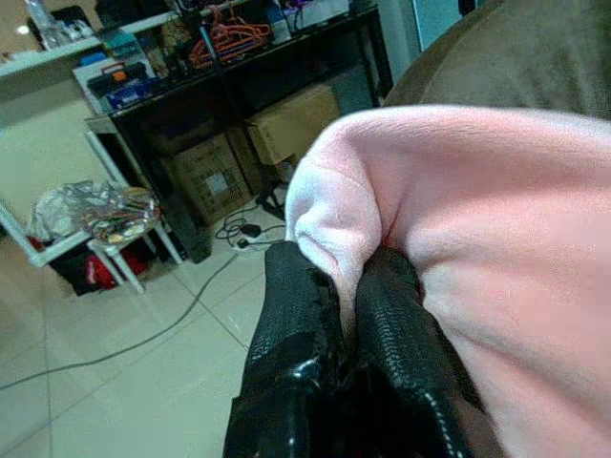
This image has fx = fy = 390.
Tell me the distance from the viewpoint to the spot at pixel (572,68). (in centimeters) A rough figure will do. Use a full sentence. The spot at pixel (572,68) appears at a camera distance of 53 centimeters.
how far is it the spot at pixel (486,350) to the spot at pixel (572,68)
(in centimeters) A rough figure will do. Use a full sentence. The distance separating the spot at pixel (486,350) and the spot at pixel (572,68) is roughly 62 centimeters.
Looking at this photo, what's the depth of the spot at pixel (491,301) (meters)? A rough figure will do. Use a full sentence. Relative to the camera, the spot at pixel (491,301) sits at a depth of 0.07 meters.
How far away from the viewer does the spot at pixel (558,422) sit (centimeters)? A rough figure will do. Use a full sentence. The spot at pixel (558,422) lies at roughly 6 centimeters from the camera.
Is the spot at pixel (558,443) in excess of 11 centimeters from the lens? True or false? False
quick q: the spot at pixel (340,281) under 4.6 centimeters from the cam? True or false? False
